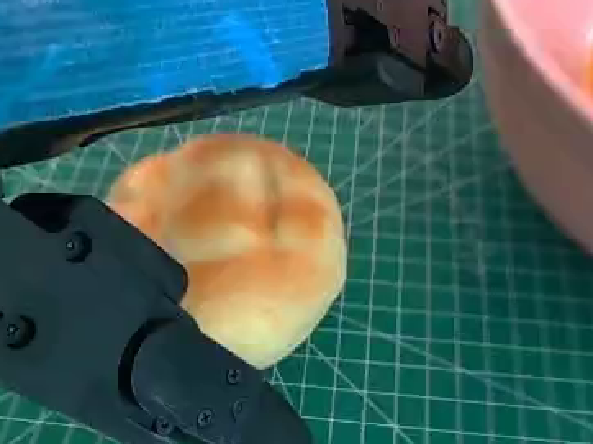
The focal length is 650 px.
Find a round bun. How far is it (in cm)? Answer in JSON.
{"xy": [239, 241], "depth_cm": 18.0}
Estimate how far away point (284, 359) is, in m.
0.20
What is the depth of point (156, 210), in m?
0.18
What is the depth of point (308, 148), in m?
0.26
